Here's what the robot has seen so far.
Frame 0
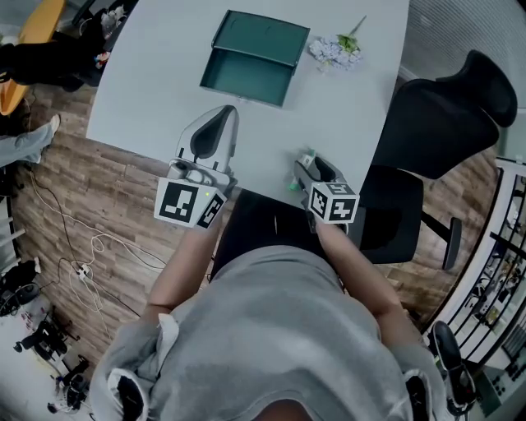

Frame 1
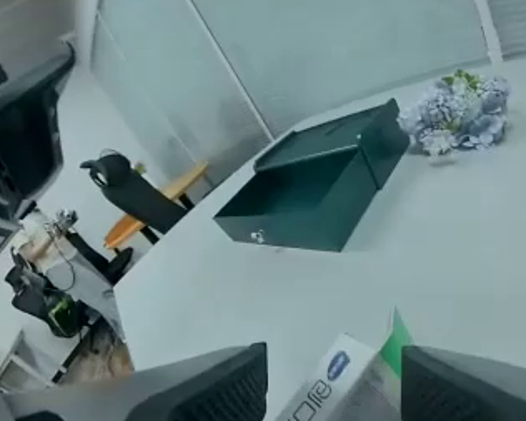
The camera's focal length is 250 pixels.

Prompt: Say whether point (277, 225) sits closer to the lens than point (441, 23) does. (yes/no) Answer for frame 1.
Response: Yes.

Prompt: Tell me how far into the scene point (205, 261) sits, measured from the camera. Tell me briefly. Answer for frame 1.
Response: Its depth is about 48.5 cm.

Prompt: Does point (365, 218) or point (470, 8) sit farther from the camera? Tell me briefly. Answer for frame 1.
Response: Point (470, 8) is farther.

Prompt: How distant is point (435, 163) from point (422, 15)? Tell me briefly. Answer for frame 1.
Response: My estimate is 66.8 cm.

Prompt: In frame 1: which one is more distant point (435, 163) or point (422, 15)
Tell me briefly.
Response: Point (422, 15) is the more distant one.

